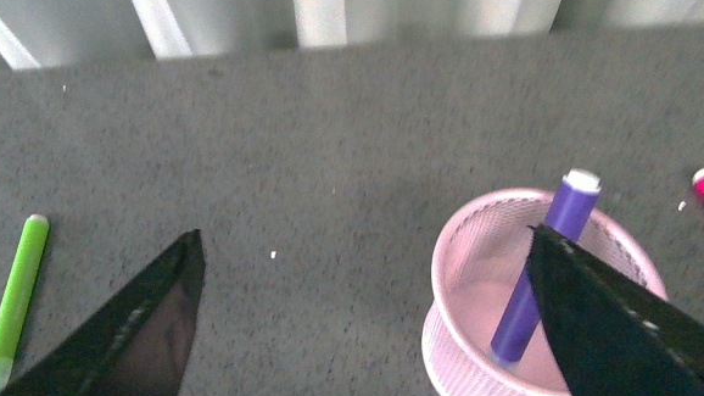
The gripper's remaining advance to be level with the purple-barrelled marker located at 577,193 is 2.9 inches.
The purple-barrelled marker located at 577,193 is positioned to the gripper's right.
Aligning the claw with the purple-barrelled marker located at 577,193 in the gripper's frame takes 3.7 inches right and 1.6 inches down.
